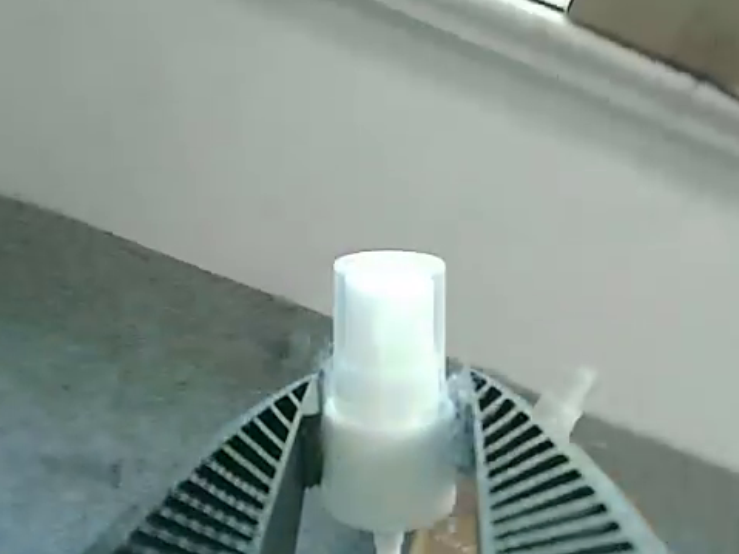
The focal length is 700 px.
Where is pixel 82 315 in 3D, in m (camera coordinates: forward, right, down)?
(0.480, -0.198, 0.027)

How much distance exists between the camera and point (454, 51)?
17.20 inches

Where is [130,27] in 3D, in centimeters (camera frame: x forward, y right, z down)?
(45.2, -15.4, -16.1)

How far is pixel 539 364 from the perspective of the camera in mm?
557

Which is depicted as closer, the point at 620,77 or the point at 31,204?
the point at 620,77

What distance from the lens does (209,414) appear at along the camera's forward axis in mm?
447

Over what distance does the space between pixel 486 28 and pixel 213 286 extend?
0.283m

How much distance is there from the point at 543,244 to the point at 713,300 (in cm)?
13.2

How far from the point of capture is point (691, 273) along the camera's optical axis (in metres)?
0.506

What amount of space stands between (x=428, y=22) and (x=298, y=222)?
167mm

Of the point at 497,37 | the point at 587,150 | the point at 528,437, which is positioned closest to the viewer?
the point at 528,437

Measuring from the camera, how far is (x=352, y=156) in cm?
48.0

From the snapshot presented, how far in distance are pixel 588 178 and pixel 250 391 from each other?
271 millimetres

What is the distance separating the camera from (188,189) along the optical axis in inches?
19.77

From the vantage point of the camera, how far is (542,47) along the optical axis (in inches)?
16.42

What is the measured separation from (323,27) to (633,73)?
189 mm

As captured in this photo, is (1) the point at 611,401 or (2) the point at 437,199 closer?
(2) the point at 437,199

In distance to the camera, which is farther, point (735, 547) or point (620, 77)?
point (735, 547)

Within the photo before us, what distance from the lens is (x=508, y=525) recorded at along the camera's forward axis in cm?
9.1

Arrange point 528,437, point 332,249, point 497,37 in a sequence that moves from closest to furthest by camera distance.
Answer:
point 528,437 → point 497,37 → point 332,249

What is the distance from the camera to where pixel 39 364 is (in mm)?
433

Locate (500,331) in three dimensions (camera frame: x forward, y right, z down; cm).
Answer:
(54.4, 10.2, 4.2)

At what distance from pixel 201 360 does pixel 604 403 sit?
1.064ft
